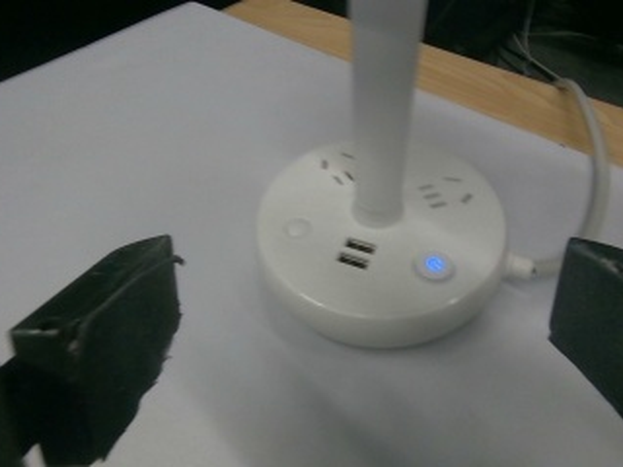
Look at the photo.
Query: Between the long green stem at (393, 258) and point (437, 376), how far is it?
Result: I can't find the long green stem in this picture.
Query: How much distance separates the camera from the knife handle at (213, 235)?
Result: No knife handle in view, so I can't say.
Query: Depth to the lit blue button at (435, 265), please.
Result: 0.173 meters
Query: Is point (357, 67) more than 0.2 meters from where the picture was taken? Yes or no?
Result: no
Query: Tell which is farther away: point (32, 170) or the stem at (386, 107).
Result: point (32, 170)
